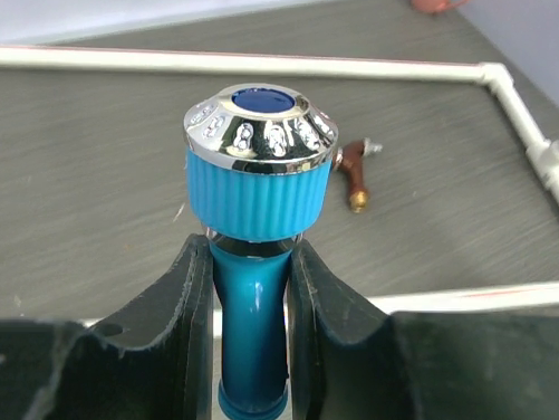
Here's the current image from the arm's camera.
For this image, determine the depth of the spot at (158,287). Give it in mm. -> I'd estimate 98 millimeters.
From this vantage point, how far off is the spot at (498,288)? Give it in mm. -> I'd estimate 518 millimeters.
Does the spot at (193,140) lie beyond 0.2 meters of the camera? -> Nope.
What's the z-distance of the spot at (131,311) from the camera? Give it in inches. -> Maybe 3.3 inches.
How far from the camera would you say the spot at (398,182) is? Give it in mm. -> The camera is 595 millimeters from the spot at (398,182).
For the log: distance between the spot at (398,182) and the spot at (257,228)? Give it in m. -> roughly 0.517 meters
